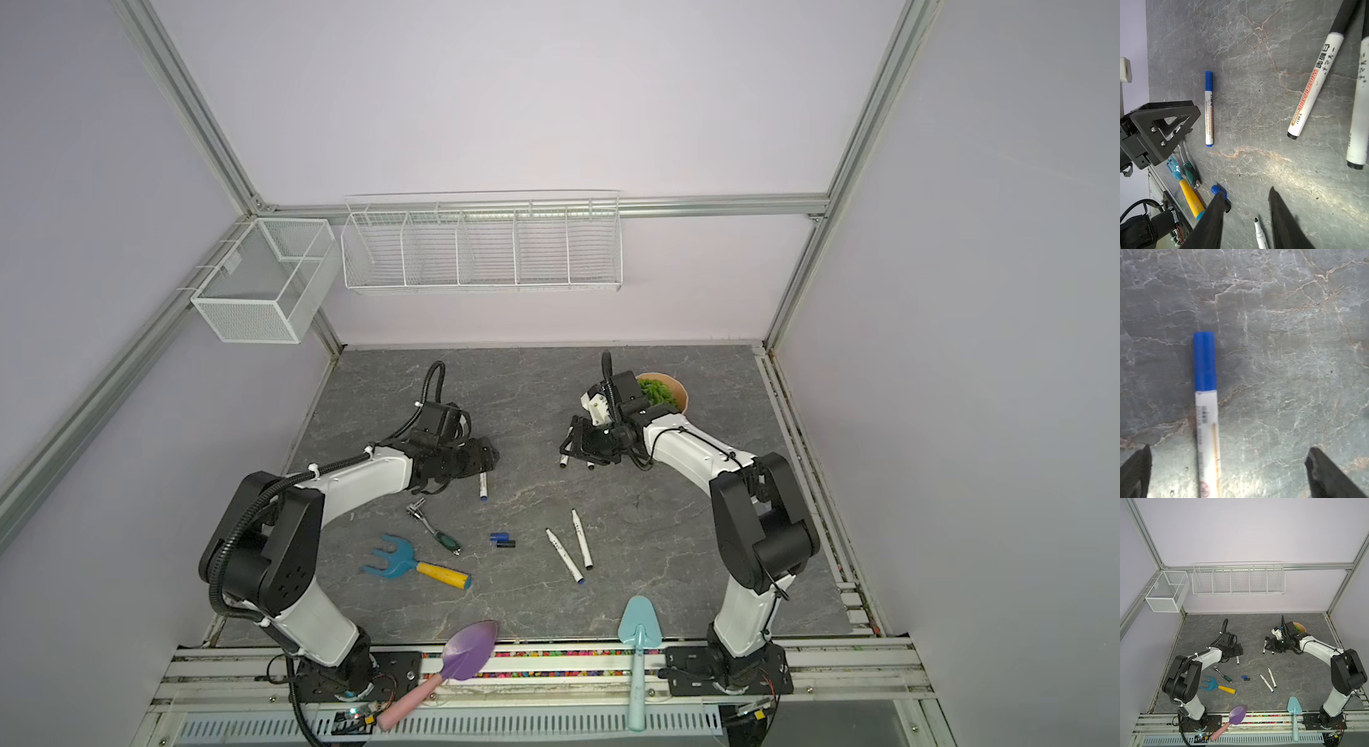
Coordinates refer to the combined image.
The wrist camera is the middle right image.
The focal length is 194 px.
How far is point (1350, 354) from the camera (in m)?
0.178
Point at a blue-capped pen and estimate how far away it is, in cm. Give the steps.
Pixel: (1205, 408)
Edges: (1195, 429), (1218, 428)
Apparent size = √((1218 − 1195)² + (429 − 428)²) = 23 px
Actual size ≈ 1.4 cm
Distance = focal length × actual size ÷ apparent size = 194 × 1.4 ÷ 23 = 11.8 cm
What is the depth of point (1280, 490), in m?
0.149
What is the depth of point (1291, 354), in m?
0.155
